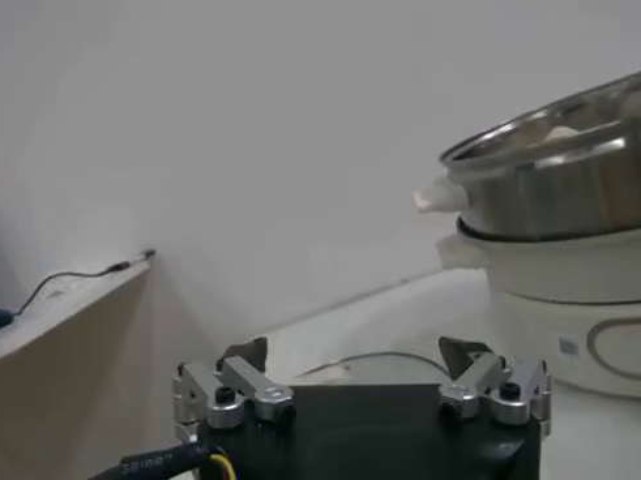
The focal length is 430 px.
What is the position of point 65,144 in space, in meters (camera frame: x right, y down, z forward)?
(-0.439, -0.165, 0.748)

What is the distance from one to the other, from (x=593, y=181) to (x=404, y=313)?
15.87 inches

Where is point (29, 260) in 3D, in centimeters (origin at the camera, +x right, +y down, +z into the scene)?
(-53.8, 3.7, 80.0)

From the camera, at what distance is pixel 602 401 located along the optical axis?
1.113 feet

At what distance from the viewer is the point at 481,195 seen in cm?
35.1

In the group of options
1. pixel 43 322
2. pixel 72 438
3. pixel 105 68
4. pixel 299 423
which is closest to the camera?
pixel 299 423

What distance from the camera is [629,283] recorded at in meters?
0.29

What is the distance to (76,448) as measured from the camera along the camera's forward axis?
34.91 inches

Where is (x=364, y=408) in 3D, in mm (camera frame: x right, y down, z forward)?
(16, 62, 156)

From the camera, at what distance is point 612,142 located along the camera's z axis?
0.26 metres

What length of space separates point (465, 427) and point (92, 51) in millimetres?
801

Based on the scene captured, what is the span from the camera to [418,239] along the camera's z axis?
746mm

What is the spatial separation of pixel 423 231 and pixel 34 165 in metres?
0.69

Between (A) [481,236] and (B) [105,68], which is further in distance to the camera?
(B) [105,68]

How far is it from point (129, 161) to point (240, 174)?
0.19m

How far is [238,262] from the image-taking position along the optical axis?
776 millimetres

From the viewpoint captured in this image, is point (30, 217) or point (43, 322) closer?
point (43, 322)

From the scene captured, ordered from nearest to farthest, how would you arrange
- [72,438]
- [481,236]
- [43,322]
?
[481,236], [43,322], [72,438]

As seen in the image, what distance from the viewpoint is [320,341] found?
0.67 m

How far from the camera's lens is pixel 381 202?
736mm

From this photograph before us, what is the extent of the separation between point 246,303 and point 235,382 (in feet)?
2.06

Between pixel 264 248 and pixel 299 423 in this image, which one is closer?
pixel 299 423

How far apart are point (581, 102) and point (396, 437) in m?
0.49
